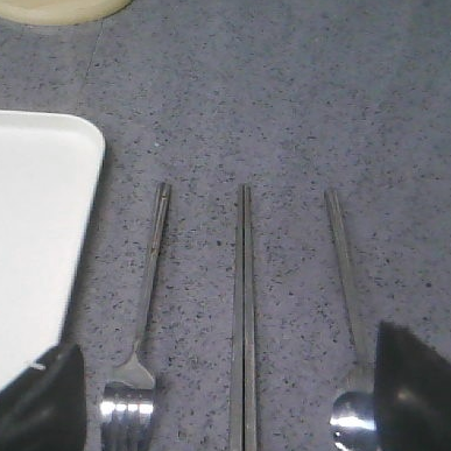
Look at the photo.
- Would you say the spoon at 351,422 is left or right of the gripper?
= right
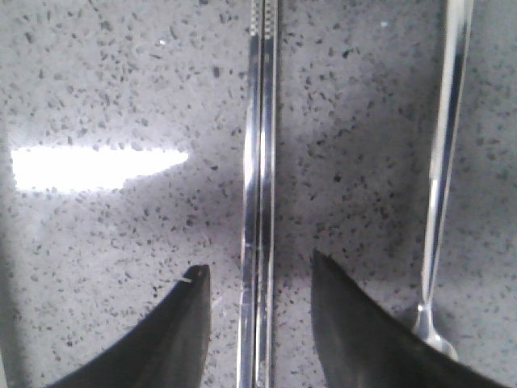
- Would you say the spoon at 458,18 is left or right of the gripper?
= right
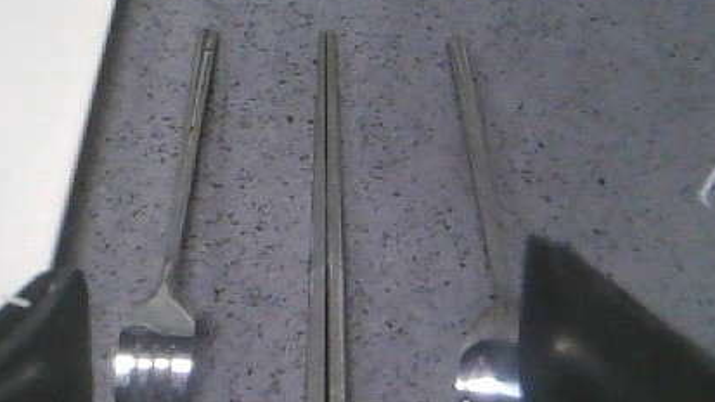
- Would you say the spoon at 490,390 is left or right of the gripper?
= right
